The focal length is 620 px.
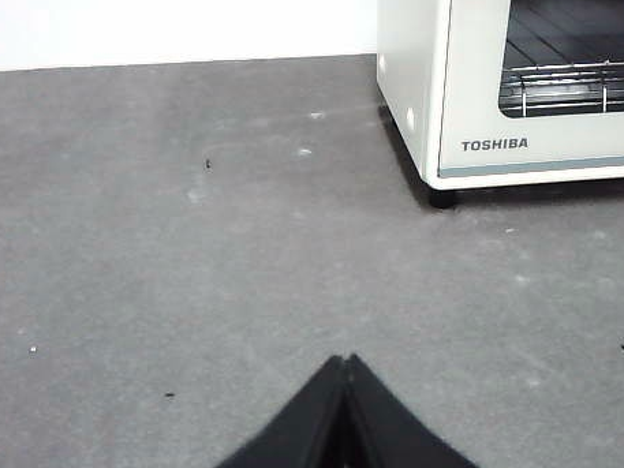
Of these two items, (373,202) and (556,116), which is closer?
(556,116)

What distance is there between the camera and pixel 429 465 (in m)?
0.083

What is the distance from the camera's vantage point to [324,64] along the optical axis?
68.8 centimetres

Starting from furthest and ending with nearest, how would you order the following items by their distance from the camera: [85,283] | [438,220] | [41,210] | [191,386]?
1. [41,210]
2. [438,220]
3. [85,283]
4. [191,386]

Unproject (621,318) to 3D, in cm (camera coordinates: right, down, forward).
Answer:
(15.9, 4.4, 31.1)

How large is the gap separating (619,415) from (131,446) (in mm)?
206

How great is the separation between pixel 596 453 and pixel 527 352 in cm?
6.0

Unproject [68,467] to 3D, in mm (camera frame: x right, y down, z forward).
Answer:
(-97, 94, 253)

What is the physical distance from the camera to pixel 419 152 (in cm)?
39.2

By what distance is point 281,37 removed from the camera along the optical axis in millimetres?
701

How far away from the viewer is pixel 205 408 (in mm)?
275

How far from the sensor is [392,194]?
434 millimetres

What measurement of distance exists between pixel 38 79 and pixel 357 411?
674 mm

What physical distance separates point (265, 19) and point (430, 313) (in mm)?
474

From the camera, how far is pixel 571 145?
0.378 metres

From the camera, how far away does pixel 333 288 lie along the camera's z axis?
344 mm

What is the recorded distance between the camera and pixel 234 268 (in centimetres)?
36.6

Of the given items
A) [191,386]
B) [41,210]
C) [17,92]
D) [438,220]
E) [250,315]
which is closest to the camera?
[191,386]

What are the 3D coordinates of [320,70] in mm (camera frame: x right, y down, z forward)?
(9, -176, 670)

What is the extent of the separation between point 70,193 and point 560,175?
337 mm

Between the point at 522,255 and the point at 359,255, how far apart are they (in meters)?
0.096

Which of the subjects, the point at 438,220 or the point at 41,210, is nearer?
the point at 438,220

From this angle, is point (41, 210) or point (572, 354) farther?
point (41, 210)
